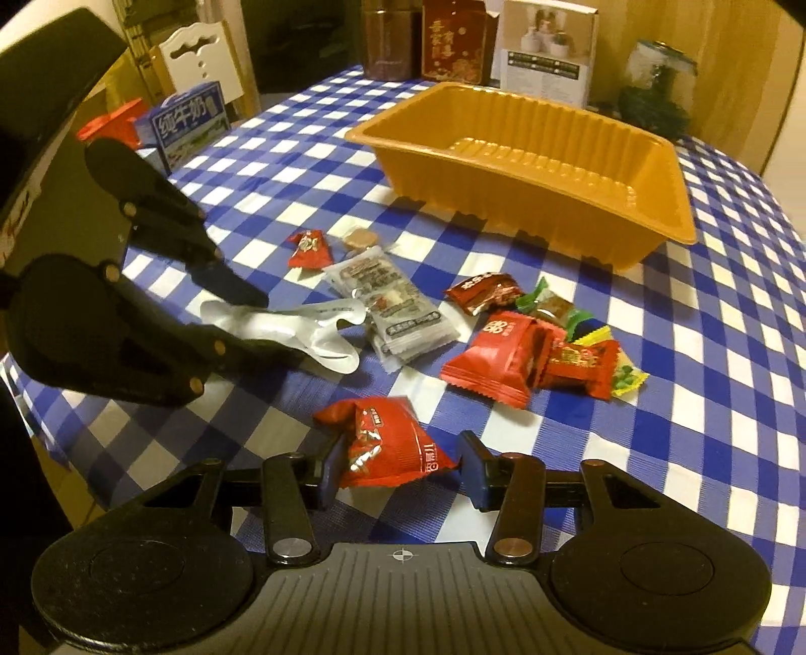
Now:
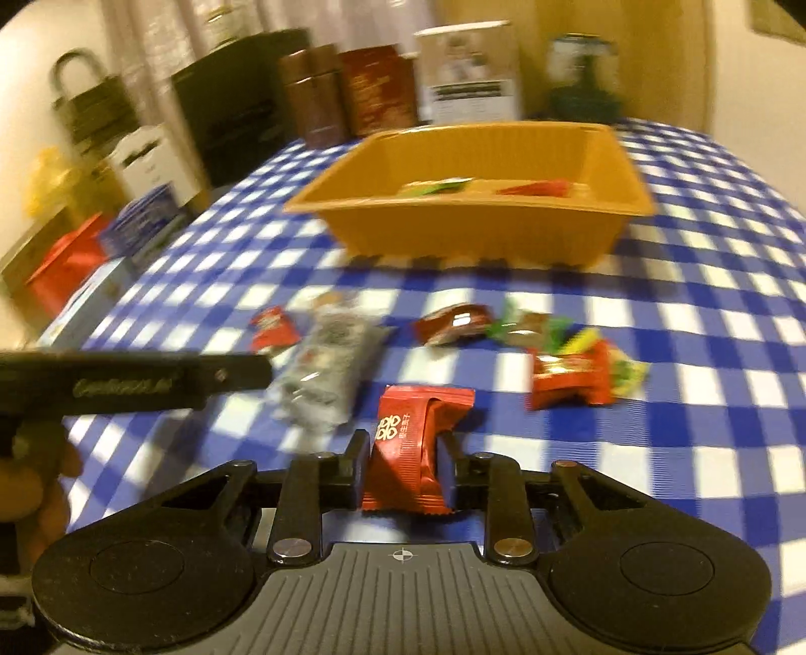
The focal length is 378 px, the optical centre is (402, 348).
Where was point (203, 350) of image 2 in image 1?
[232, 259]
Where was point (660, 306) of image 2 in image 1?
[673, 326]
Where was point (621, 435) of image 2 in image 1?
[610, 431]
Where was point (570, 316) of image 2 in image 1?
[590, 310]
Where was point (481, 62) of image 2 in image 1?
[562, 41]
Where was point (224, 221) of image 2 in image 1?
[272, 132]
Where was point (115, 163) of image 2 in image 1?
[164, 53]
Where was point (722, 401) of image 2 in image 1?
[702, 429]
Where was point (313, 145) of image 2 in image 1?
[374, 75]
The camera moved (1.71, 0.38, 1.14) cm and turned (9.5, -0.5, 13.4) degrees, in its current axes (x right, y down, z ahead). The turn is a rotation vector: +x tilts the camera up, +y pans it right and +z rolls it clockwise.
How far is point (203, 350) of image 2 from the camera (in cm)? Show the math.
Match in image 1: (232, 259)
Lens distortion: too large to triangulate
Depth ≈ 26.9 cm
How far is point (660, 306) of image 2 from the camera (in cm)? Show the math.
Match in image 1: (673, 326)
Lens distortion: too large to triangulate
Depth ≈ 21.3 cm
